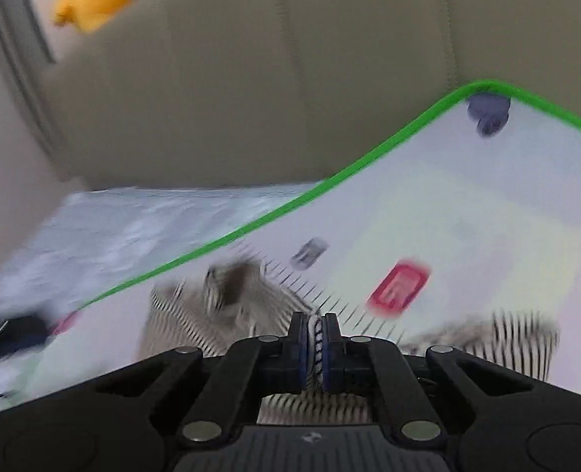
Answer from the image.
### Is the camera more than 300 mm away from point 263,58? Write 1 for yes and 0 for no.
1

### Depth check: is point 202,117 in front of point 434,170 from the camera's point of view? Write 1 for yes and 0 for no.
0

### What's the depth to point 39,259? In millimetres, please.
546 mm

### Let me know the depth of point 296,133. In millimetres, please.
419 mm

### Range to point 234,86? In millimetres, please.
415 mm

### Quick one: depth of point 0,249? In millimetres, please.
1157 mm

